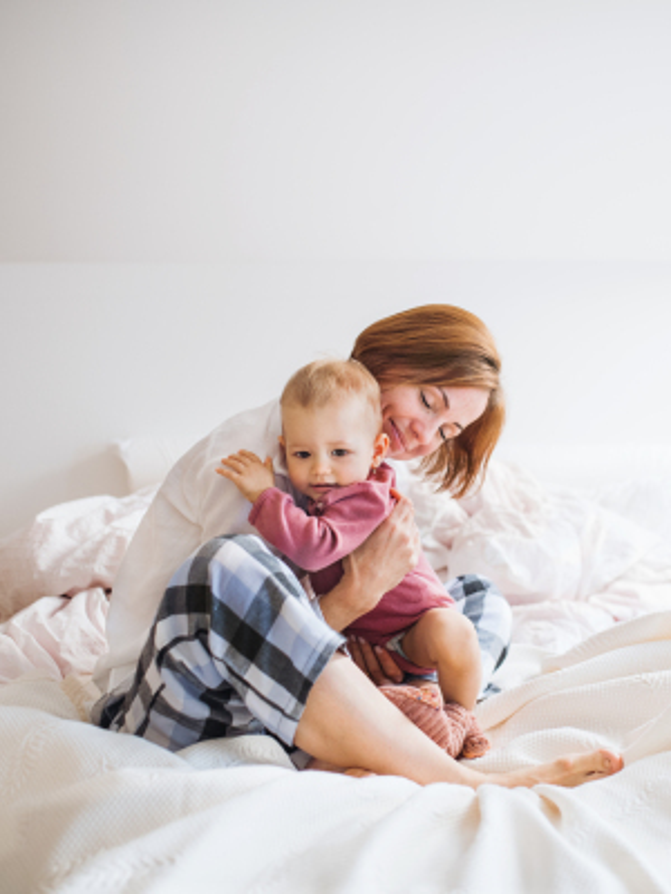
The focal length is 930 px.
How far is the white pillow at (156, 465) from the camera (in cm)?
250.2
